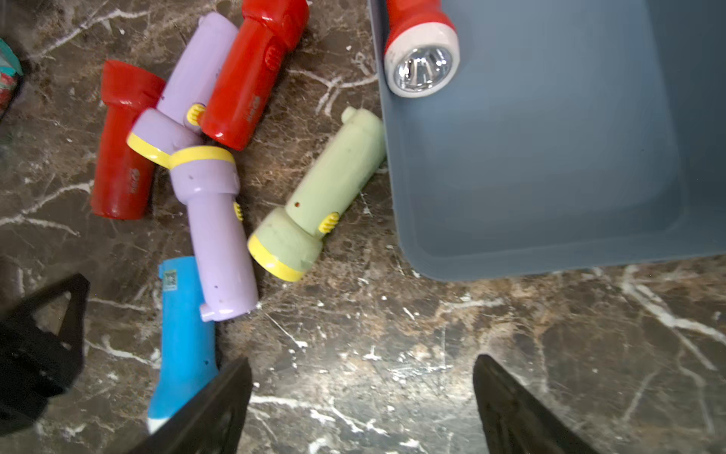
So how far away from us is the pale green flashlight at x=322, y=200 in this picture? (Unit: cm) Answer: 17 centimeters
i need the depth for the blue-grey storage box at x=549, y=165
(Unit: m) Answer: 0.17 meters
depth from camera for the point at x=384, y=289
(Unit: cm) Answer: 19 centimeters
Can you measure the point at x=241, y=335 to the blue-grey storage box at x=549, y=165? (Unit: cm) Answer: 27 centimeters
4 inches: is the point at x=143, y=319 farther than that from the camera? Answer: Yes
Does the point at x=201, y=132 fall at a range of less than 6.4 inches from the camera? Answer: No
